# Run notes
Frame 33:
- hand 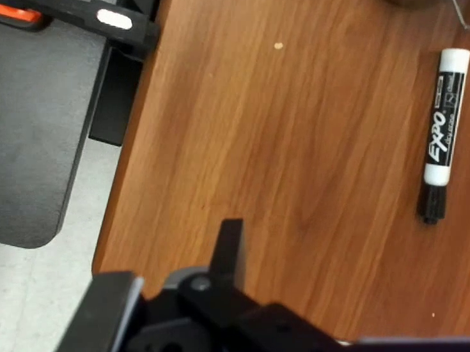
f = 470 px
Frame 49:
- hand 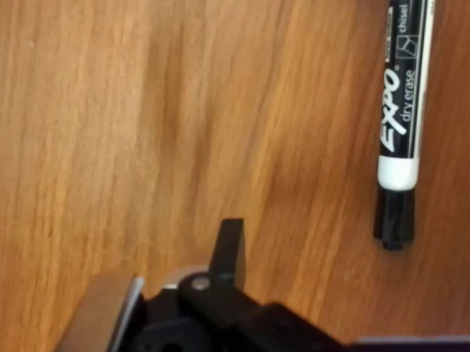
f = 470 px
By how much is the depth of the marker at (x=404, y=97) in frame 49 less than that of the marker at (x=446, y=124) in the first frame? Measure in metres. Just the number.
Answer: 0.11
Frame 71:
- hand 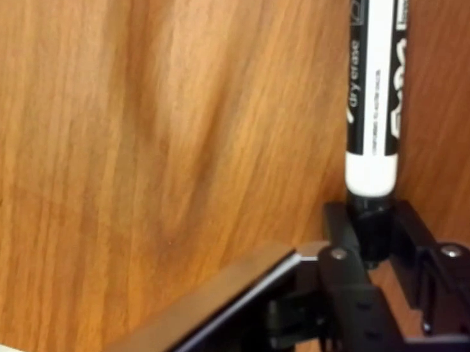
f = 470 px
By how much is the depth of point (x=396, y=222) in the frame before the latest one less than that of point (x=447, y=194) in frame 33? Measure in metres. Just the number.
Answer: 0.12
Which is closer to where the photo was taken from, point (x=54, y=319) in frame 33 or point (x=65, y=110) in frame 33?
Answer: point (x=65, y=110) in frame 33
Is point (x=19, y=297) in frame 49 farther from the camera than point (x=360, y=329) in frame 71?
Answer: yes
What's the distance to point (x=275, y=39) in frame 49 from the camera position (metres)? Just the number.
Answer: 0.20
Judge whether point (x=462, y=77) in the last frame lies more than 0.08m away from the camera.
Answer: yes
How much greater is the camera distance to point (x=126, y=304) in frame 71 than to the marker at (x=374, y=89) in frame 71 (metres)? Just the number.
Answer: 0.06
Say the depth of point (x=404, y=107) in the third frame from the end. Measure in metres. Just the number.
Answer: 0.31
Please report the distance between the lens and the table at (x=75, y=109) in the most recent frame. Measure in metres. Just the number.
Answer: 0.18
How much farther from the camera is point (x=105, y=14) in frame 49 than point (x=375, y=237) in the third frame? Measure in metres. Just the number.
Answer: 0.07
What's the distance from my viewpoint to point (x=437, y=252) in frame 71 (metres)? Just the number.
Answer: 0.12
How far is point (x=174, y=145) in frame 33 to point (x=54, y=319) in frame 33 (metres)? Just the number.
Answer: 0.93
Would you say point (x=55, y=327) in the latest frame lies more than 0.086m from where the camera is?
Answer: yes
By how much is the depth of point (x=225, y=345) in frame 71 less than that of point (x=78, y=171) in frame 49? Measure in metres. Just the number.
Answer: 0.13
